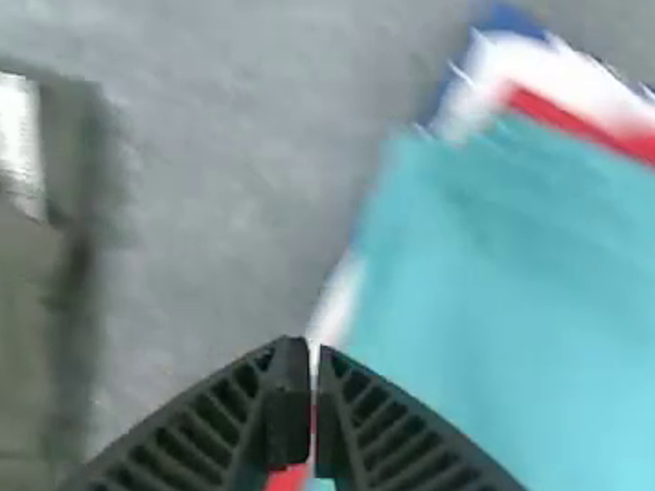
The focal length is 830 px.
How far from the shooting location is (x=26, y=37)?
273 millimetres

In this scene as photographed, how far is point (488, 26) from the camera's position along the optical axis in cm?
29.1

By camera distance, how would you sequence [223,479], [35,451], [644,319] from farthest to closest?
[35,451] → [644,319] → [223,479]

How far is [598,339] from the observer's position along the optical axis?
0.229 meters

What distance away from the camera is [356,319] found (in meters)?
0.245

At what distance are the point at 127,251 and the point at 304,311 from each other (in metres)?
0.061

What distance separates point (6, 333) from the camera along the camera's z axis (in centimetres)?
27.0

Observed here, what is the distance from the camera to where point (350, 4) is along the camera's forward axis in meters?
0.288

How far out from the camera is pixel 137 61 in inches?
10.90

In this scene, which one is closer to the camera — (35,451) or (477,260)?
(477,260)

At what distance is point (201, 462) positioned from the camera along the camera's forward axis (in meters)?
0.104

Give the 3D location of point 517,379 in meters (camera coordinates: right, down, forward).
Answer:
(0.053, 0.038, 0.231)

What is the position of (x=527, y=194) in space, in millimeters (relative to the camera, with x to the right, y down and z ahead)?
(55, -14, 225)

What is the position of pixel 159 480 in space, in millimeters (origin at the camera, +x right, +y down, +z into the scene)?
(-20, 28, 101)

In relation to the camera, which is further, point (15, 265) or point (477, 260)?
point (15, 265)

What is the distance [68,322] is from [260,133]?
0.287ft

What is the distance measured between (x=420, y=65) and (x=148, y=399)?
0.481 ft

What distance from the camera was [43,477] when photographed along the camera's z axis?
0.886ft

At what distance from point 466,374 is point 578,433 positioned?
0.118 ft

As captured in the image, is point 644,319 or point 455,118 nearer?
point 644,319

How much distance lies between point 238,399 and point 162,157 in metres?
0.171

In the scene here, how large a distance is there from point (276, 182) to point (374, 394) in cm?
16.9

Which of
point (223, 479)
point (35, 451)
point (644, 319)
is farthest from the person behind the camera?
point (35, 451)
